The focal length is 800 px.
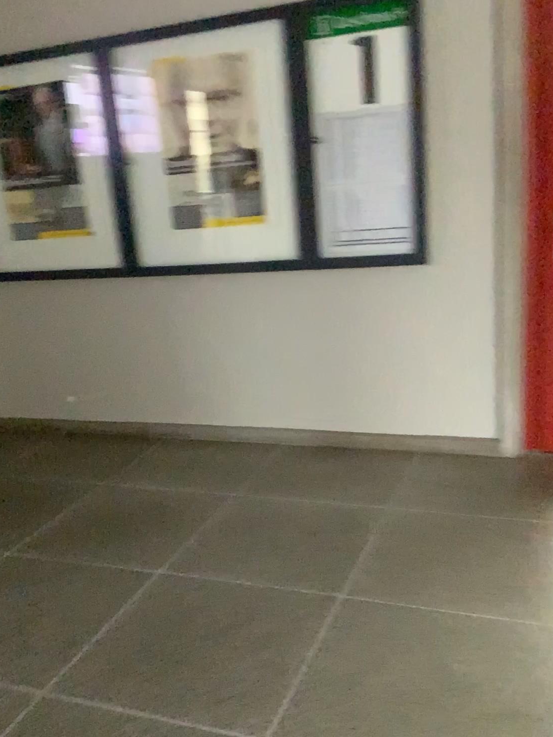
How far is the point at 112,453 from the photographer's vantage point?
4.06 meters

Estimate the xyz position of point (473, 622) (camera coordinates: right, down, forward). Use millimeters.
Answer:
(583, 755, 2383)

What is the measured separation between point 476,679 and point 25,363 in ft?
10.4

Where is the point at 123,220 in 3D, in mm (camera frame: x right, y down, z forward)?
(-774, -747, 4027)

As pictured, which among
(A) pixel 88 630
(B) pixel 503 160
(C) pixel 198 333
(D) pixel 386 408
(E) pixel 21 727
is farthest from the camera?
(C) pixel 198 333

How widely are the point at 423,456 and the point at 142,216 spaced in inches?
71.3

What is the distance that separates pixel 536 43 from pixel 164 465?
2430 millimetres

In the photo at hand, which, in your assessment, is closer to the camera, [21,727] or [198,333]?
[21,727]

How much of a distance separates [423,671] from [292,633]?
0.42 metres

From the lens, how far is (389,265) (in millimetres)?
3640

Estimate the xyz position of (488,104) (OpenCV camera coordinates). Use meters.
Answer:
(0.86, -1.07, 3.32)

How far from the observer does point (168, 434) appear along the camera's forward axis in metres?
4.19

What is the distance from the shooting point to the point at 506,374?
142 inches

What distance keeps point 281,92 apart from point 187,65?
502 millimetres

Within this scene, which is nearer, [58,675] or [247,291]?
[58,675]

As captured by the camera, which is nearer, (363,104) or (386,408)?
(363,104)

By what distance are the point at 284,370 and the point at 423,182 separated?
1.11 metres

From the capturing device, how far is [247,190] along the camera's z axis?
3.79 meters

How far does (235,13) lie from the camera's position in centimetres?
359

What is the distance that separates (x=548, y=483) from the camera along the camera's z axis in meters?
3.35

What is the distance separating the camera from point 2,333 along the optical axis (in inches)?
176

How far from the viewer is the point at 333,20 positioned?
342 centimetres

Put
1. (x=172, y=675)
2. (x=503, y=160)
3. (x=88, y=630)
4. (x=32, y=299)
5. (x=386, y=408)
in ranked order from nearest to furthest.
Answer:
(x=172, y=675), (x=88, y=630), (x=503, y=160), (x=386, y=408), (x=32, y=299)
